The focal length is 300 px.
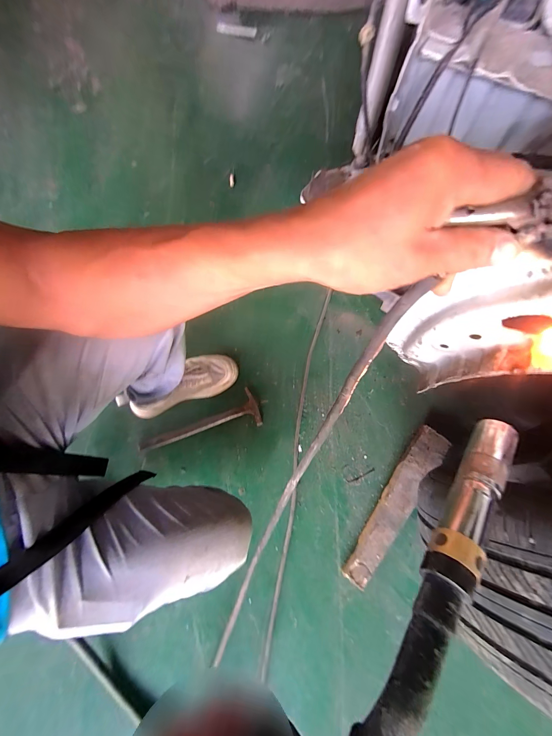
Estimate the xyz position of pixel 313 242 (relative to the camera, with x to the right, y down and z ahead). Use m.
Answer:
(0.020, -0.068, 0.167)

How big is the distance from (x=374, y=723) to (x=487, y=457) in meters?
0.14

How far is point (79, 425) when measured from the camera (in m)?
0.44

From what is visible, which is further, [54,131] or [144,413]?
[54,131]

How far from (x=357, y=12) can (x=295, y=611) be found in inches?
81.62

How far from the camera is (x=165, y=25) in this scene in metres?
1.18

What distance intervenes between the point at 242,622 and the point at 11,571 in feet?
1.56

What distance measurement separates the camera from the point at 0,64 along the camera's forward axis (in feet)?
3.74

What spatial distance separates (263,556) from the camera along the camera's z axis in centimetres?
66.9

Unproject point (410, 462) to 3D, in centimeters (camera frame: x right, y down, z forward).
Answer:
(31.5, 22.1, 70.1)

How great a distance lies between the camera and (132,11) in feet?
3.98

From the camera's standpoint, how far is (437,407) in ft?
2.46

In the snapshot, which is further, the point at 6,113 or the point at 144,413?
the point at 6,113

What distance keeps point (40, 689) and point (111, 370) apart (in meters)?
0.79

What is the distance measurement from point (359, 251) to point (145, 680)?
0.84 metres

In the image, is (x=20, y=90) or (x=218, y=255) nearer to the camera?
(x=218, y=255)

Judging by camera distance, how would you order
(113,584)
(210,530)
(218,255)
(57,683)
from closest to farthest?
(218,255)
(113,584)
(210,530)
(57,683)

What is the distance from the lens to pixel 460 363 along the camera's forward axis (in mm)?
272

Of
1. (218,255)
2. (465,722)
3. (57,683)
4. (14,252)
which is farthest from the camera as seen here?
(57,683)

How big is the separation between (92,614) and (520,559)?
1.655ft

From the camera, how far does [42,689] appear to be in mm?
631

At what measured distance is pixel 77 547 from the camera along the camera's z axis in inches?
16.00

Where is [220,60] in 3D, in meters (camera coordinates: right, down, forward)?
(-0.208, -1.149, 1.166)
